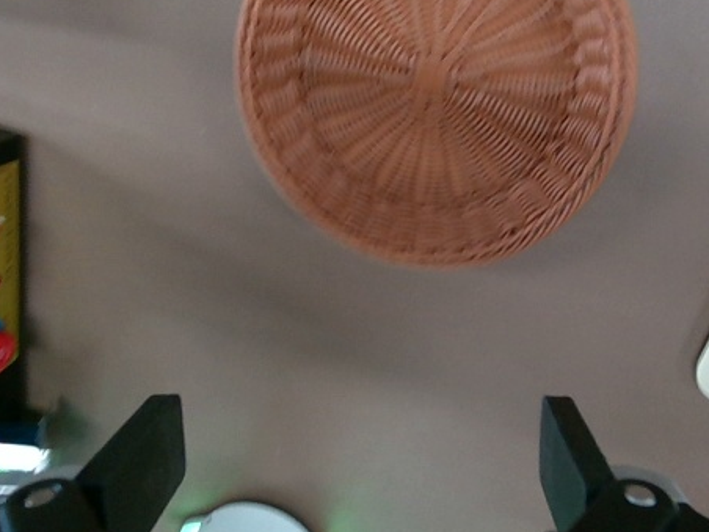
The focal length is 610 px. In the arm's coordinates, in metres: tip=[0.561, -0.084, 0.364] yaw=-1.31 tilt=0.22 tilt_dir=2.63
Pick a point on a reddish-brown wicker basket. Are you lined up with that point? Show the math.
Reddish-brown wicker basket: at (436, 68)
Going straight down, the gripper lands at: (462, 135)
Gap right in the picture ≈ -0.021 m
Gap up in the picture ≈ 0.054 m
Picture right, in the arm's axes = (cos(yaw), sin(yaw)) = (cos(-1.31), sin(-1.31)) = (0.258, -0.966)
Picture up, in the arm's axes = (-sin(yaw), cos(yaw)) = (0.966, 0.258)
Move = gap right × picture right + gap up × picture up = -0.021 × (0.258, -0.966) + 0.054 × (0.966, 0.258) = (0.047, 0.034) m
Target = tip + move = (0.561, -0.084) + (0.047, 0.034) = (0.608, -0.050) m
Length of the move = √(0.047² + 0.034²) = 0.058 m
Lined up (within 0.02 m)? 0.058 ≥ 0.02, so no
